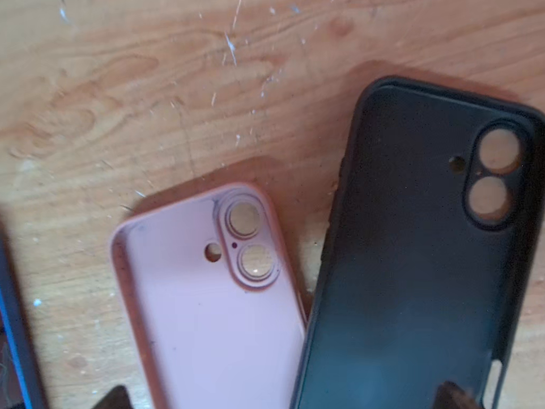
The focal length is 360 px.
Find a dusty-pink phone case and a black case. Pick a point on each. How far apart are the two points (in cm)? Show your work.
Dusty-pink phone case: pixel (216, 322), depth ≈ 15.7 cm
Black case: pixel (425, 273), depth ≈ 14.3 cm
Gap across the image ≈ 8.9 cm
Depth gap = 15.7 - 14.3 = 1.4 cm
Total distance = √(gap across the image² + depth gap²) = √(8.9² + 1.4²) = 9.0 cm
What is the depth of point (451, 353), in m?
0.143
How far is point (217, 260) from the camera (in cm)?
15.7
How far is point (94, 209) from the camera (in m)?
0.164
